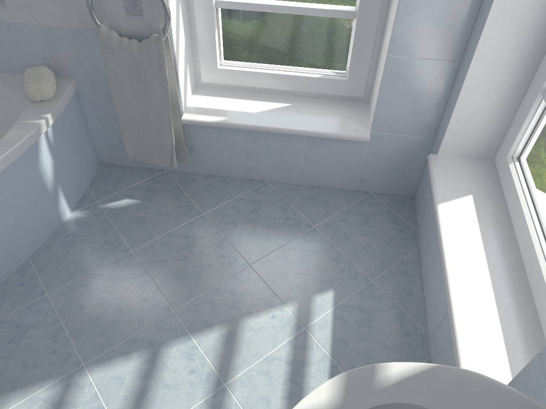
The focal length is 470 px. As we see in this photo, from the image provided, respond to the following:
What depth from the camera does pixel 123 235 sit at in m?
1.92

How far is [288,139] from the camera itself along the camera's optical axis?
1.96 m

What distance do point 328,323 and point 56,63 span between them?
143cm

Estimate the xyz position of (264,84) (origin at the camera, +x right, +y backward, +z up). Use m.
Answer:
(-0.04, -2.00, 0.51)

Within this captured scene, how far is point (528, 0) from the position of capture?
53.2 inches

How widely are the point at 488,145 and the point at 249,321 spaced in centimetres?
108

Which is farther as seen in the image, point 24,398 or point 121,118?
point 121,118

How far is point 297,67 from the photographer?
194 cm

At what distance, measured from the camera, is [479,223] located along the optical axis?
1.56 m

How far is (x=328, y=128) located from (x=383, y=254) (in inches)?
21.7

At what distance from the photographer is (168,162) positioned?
2.03 meters

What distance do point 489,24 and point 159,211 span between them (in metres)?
1.40

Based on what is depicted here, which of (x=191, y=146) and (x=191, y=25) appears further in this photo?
(x=191, y=146)

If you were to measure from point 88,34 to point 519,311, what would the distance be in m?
1.70

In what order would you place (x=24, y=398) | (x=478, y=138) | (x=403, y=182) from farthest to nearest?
(x=403, y=182) → (x=478, y=138) → (x=24, y=398)

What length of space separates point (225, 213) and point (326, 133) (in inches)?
21.3

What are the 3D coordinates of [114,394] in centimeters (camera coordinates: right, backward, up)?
(-50, -148, -60)

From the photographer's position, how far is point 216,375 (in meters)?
1.53

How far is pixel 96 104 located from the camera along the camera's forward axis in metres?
1.96

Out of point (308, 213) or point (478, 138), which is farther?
point (308, 213)

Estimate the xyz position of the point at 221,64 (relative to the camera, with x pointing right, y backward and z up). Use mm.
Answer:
(-218, -1980, 586)

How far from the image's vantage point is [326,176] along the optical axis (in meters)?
2.08

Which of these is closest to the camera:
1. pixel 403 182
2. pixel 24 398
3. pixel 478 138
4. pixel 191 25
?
pixel 24 398
